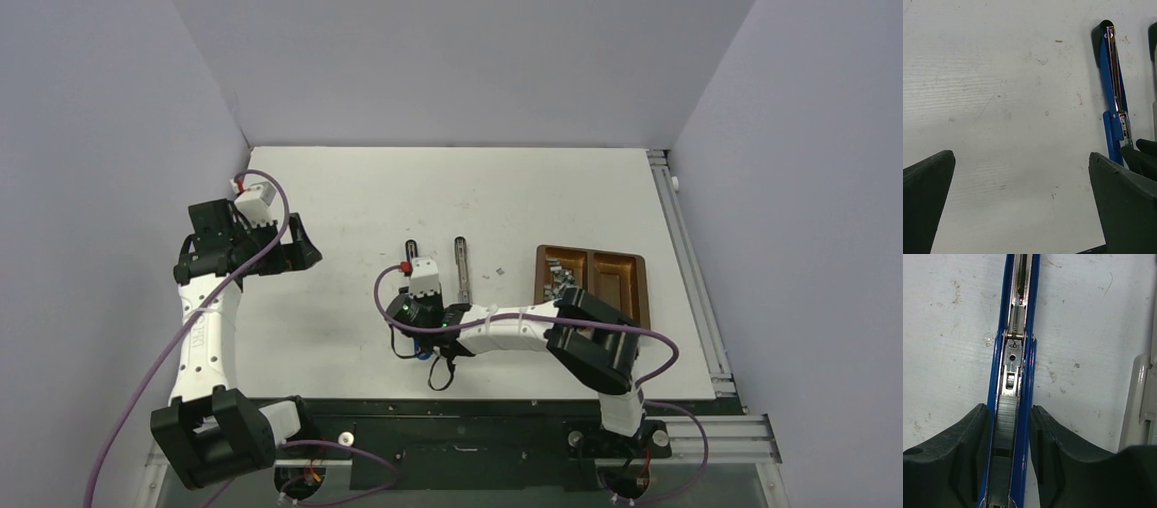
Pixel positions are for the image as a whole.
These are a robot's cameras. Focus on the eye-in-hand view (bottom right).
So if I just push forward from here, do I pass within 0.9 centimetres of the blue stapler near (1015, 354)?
No.
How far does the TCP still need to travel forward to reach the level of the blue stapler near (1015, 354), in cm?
3.0 centimetres.
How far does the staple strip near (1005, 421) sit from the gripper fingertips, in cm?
0.9 centimetres.
